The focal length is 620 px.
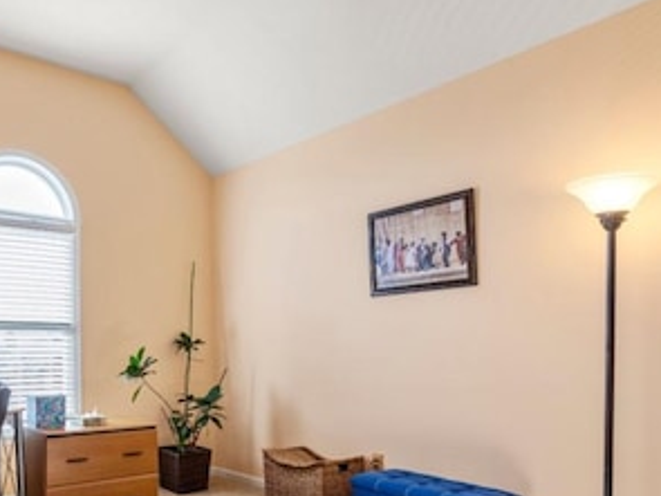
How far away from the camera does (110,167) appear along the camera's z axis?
15.5 feet

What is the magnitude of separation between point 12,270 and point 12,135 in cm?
96

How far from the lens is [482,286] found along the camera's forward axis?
3684 mm

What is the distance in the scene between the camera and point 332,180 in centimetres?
450

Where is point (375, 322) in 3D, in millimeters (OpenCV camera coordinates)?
(251, 490, 4144)

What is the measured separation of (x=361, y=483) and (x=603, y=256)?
1650 millimetres

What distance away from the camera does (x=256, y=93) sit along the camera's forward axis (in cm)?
455

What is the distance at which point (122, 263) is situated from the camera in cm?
468

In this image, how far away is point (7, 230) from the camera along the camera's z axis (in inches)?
161

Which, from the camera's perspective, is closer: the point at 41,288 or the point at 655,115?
the point at 655,115

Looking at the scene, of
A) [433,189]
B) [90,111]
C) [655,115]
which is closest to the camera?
[655,115]

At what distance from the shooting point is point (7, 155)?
4150 millimetres

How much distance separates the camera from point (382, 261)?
4110mm

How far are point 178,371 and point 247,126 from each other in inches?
79.3

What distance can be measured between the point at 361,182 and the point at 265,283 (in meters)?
1.14

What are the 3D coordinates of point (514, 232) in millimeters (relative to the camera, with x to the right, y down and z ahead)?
(909, -58, 3596)

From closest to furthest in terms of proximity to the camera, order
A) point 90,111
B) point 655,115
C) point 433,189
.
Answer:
point 655,115
point 433,189
point 90,111

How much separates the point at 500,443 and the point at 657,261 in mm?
1143

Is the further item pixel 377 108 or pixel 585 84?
pixel 377 108

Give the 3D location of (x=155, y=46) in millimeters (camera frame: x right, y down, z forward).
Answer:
(-1262, -1420, 4427)

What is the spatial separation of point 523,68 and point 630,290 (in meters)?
1.26

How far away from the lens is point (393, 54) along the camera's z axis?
3897 millimetres

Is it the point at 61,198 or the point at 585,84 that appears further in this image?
the point at 61,198
